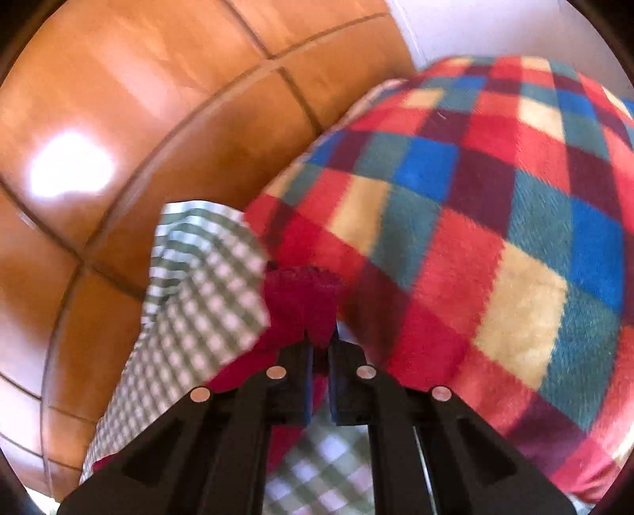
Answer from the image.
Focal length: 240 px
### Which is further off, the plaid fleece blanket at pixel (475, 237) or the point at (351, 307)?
The point at (351, 307)

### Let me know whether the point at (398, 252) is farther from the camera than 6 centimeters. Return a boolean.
True

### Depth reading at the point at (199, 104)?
23.7 centimeters

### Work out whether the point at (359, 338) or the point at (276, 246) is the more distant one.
The point at (276, 246)

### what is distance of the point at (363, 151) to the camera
16.6 centimeters

